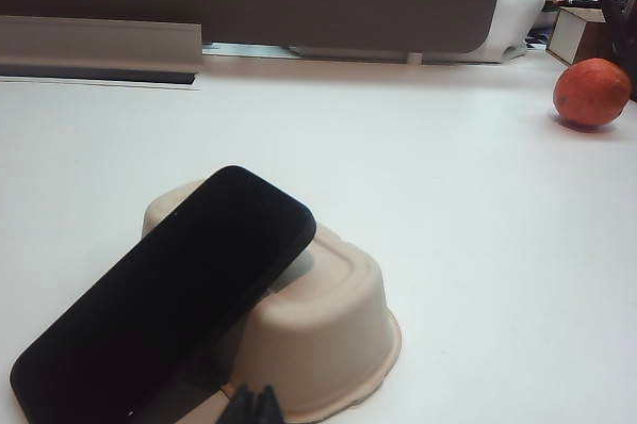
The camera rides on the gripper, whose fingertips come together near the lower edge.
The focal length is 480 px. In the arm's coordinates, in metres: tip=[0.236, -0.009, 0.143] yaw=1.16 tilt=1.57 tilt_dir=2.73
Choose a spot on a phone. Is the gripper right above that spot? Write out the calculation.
Phone: at (164, 315)
Spot straight below the gripper: below the picture
Offset right in the picture: about -0.055 m
Offset up in the picture: about 0.111 m
Picture right, in the arm's axes = (cos(yaw), sin(yaw)) = (cos(1.16), sin(1.16)) = (0.399, 0.917)
Picture up, in the arm's axes = (-sin(yaw), cos(yaw)) = (-0.917, 0.399)
Move = offset right * picture right + offset up * picture up = -0.055 * (0.399, 0.917) + 0.111 * (-0.917, 0.399) = (-0.124, -0.006) m
Target = tip + move = (0.236, -0.009) + (-0.124, -0.006) = (0.112, -0.015) m
Length of the move = sqrt((-0.124)^2 + (-0.006)^2) = 0.124 m
Lined up (within 0.02 m)? 0.124 >= 0.02, so no
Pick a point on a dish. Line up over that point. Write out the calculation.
Dish: at (328, 337)
Spot straight below the gripper: below the picture
Offset right in the picture: about 0.024 m
Offset up in the picture: about 0.107 m
Picture right, in the arm's axes = (cos(yaw), sin(yaw)) = (cos(1.16), sin(1.16)) = (0.399, 0.917)
Picture up, in the arm's axes = (-sin(yaw), cos(yaw)) = (-0.917, 0.399)
Move = offset right * picture right + offset up * picture up = 0.024 * (0.399, 0.917) + 0.107 * (-0.917, 0.399) = (-0.089, 0.065) m
Target = tip + move = (0.236, -0.009) + (-0.089, 0.065) = (0.147, 0.056) m
Length of the move = sqrt((-0.089)^2 + 0.065^2) = 0.110 m
Already lined up (within 0.02 m)? 0.110 >= 0.02, so no
